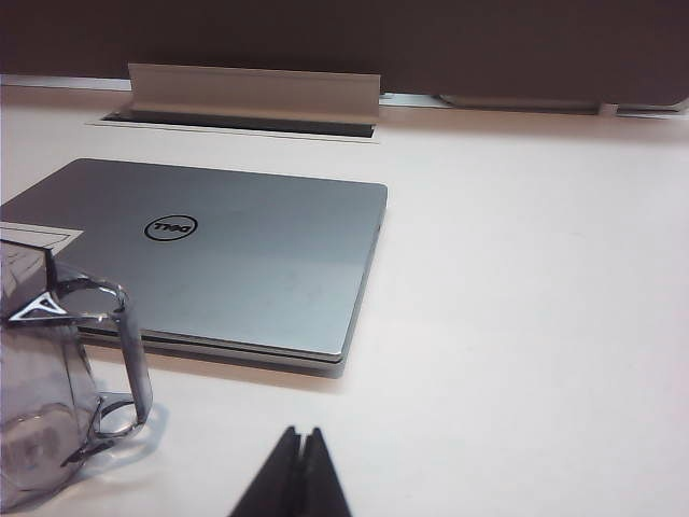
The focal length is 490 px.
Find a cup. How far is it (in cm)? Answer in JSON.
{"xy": [50, 409], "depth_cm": 21.3}
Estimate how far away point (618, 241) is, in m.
0.42
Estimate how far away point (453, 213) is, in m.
0.46
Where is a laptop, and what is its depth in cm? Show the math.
Position in the image: (248, 259)
Edges: (65, 240), (367, 282)
Size in pixels = sqrt((367 - 65)^2 + (282 - 240)^2) = 305 px
Actual size: about 23.4 cm
Depth = focal length * actual size / size in pixels = 490 * 23.4 / 305 = 37.6 cm
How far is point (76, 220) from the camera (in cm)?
40.2
